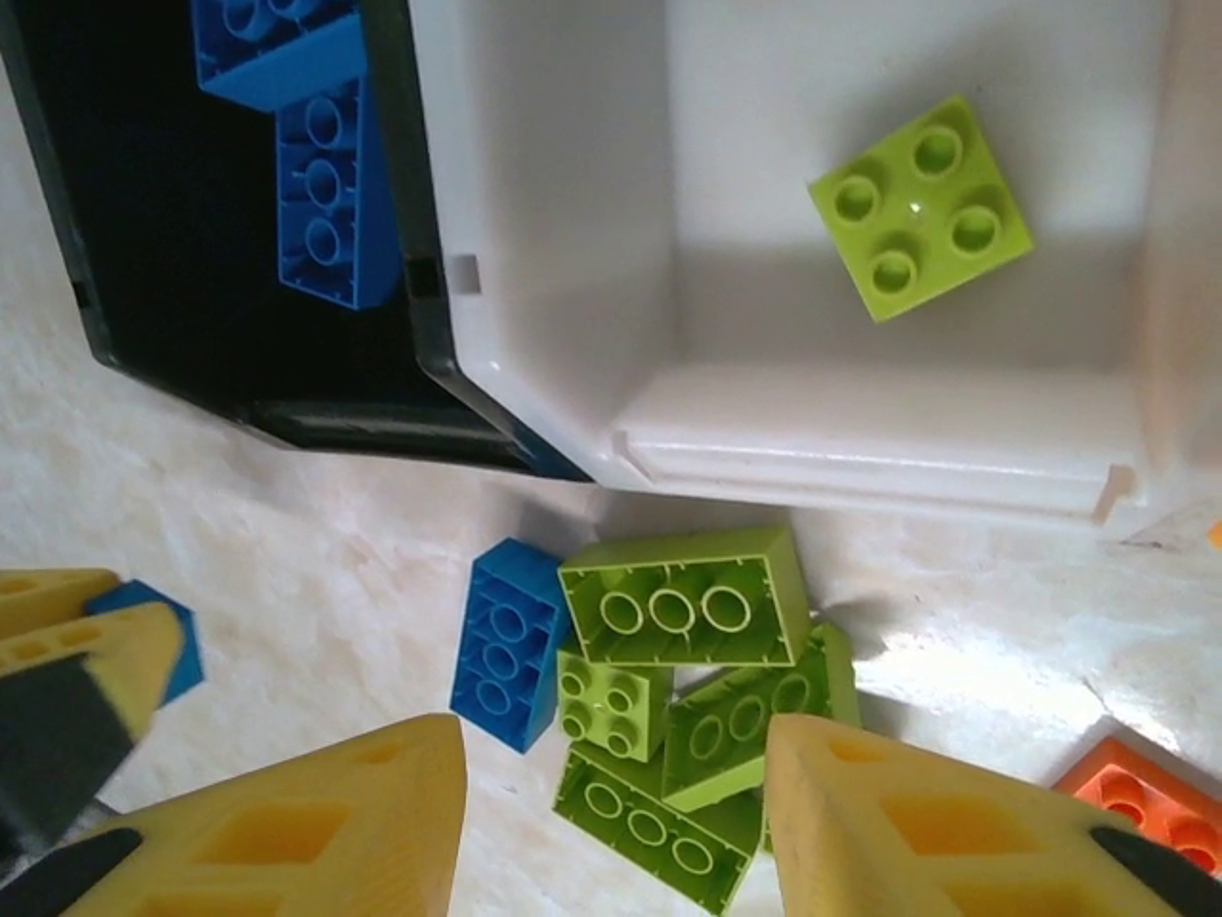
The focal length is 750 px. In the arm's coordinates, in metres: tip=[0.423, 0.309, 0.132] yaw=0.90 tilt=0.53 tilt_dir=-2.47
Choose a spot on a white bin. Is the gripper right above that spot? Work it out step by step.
White bin: at (655, 304)
Where the gripper would land: (805, 516)
Error right in the picture ≈ -0.044 m
Error up in the picture ≈ 0.041 m
Picture right, in the arm's axes = (cos(yaw), sin(yaw)) = (cos(0.90), sin(0.90)) = (0.622, 0.783)
Picture up, in the arm's axes = (-sin(yaw), cos(yaw)) = (-0.783, 0.622)
Move = error right * picture right + error up * picture up = -0.044 * (0.622, 0.783) + 0.041 * (-0.783, 0.622) = (-0.059, -0.009) m
Target = tip + move = (0.423, 0.309) + (-0.059, -0.009) = (0.364, 0.300) m
Distance to move = sqrt((-0.059)^2 + (-0.009)^2) = 0.060 m
Lined up (within 0.02 m)? 0.060 >= 0.02, so no
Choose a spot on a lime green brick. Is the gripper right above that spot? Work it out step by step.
Lime green brick: at (923, 218)
Where the gripper would land: (805, 516)
Error right in the picture ≈ 0.016 m
Error up in the picture ≈ 0.062 m
Picture right, in the arm's axes = (cos(yaw), sin(yaw)) = (cos(0.90), sin(0.90)) = (0.622, 0.783)
Picture up, in the arm's axes = (-sin(yaw), cos(yaw)) = (-0.783, 0.622)
Move = error right * picture right + error up * picture up = 0.016 * (0.622, 0.783) + 0.062 * (-0.783, 0.622) = (-0.039, 0.051) m
Target = tip + move = (0.423, 0.309) + (-0.039, 0.051) = (0.384, 0.360) m
Distance to move = sqrt((-0.039)^2 + 0.051^2) = 0.064 m
Lined up (within 0.02 m)? 0.064 >= 0.02, so no
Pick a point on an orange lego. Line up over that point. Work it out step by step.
Orange lego: at (1114, 778)
Where the gripper would land: (805, 516)
Error right in the picture ≈ 0.071 m
Error up in the picture ≈ -0.062 m
Picture right, in the arm's axes = (cos(yaw), sin(yaw)) = (cos(0.90), sin(0.90)) = (0.622, 0.783)
Picture up, in the arm's axes = (-sin(yaw), cos(yaw)) = (-0.783, 0.622)
Move = error right * picture right + error up * picture up = 0.071 * (0.622, 0.783) + (-0.062) * (-0.783, 0.622) = (0.093, 0.017) m
Target = tip + move = (0.423, 0.309) + (0.093, 0.017) = (0.516, 0.326) m
Distance to move = sqrt(0.093^2 + 0.017^2) = 0.095 m
Already lined up (within 0.02 m)? 0.095 >= 0.02, so no
